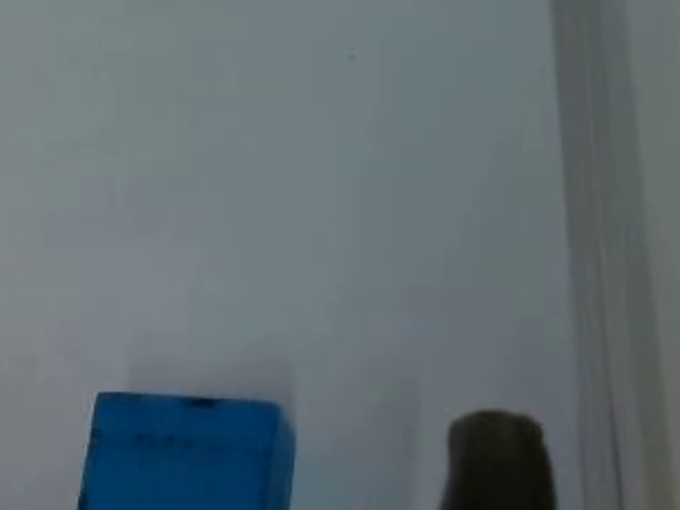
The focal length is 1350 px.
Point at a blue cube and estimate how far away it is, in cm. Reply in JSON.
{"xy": [181, 497], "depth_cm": 35.6}
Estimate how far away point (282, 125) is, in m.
0.459
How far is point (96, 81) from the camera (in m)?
0.472
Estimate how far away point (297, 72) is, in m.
0.468
